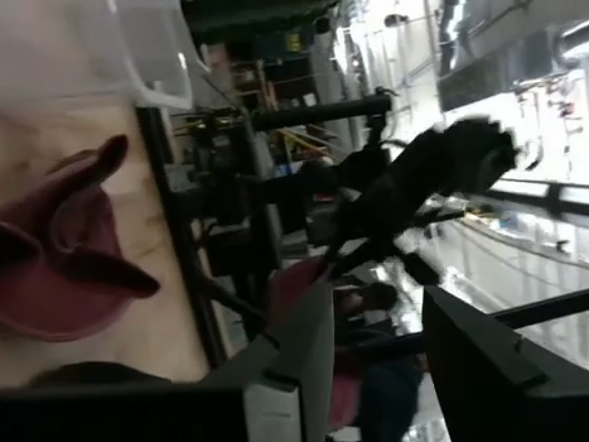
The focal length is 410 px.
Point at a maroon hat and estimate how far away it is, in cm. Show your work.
Location: (63, 304)
Endpoints: (49, 173), (84, 336)
Apparent span = sqrt((84 - 49)^2 + (336 - 173)^2) = 167 px
Physical span ≈ 13.7 cm
Distance = focal length * physical span / apparent span = 410 * 13.7 / 167 = 33.6 cm
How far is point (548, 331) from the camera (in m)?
2.865
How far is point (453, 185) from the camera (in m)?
0.392
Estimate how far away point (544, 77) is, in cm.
225.9
